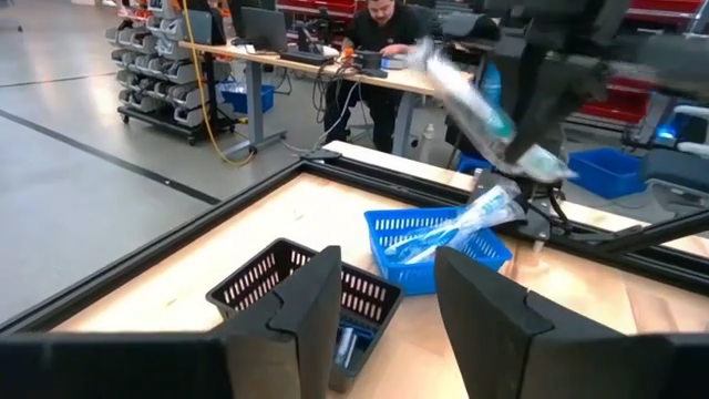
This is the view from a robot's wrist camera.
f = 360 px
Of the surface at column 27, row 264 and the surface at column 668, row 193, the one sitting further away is the surface at column 668, row 193.
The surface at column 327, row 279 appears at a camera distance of 0.3 ft.
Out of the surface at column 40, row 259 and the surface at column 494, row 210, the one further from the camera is the surface at column 40, row 259.
